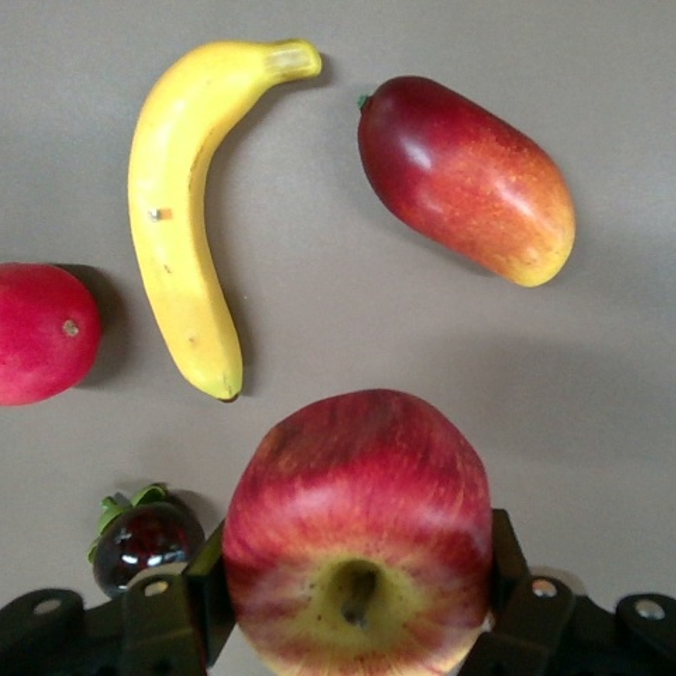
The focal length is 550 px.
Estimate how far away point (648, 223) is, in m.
0.29
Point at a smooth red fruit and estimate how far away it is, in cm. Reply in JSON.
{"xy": [17, 334], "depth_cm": 25.8}
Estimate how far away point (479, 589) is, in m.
0.13
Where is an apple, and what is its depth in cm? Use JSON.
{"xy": [355, 523], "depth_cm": 11.5}
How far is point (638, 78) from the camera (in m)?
0.28
